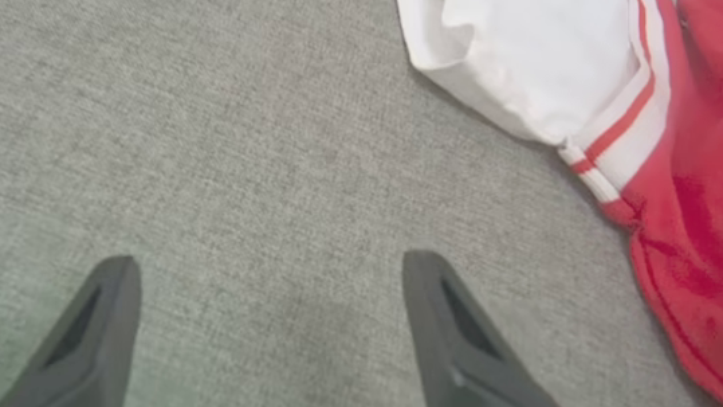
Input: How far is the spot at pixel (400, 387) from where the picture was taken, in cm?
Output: 14.2 centimetres.
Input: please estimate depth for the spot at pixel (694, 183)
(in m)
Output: 0.190 metres.
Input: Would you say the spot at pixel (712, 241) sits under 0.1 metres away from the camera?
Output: Nope.
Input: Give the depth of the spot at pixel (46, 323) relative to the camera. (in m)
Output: 0.117 metres.
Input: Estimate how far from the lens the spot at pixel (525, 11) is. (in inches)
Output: 9.2 inches.
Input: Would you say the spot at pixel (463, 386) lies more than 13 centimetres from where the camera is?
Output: Nope.
